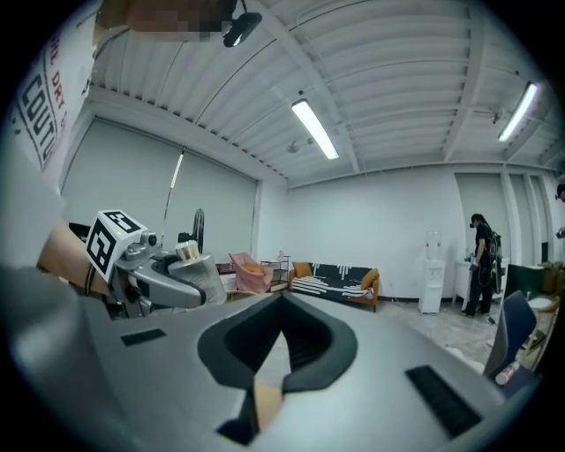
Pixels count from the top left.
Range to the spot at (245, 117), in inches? 63.9 in
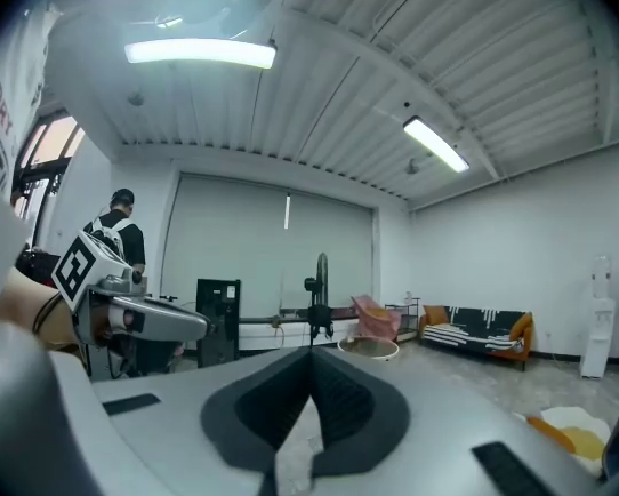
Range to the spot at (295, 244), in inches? 105.8 in
